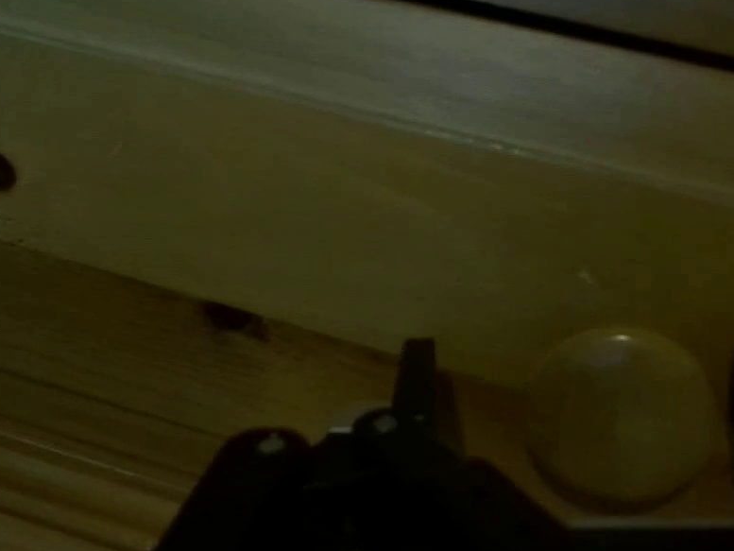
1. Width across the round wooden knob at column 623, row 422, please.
47 mm
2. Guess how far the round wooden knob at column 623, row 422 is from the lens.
168 mm
